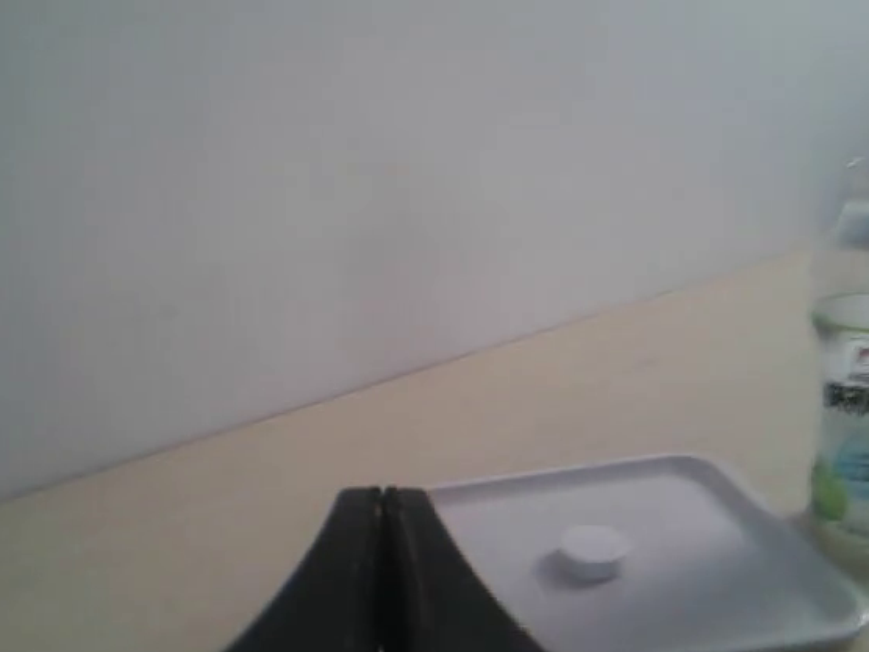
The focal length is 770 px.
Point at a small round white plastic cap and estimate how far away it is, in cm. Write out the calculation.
Pixel: (591, 551)
Edges: (560, 553), (627, 553)
Size in pixels = 627 - 560 = 67 px
Physical size ≈ 3.8 cm
Distance = focal length · physical size / size in pixels = 770 · 3.8 / 67 = 43.7 cm
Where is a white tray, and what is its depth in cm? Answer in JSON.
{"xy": [719, 582], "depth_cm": 41.8}
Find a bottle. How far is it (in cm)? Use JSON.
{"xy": [847, 269], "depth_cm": 40.8}
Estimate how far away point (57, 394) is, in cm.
61.1
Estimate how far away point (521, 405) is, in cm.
67.7
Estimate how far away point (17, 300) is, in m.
0.574
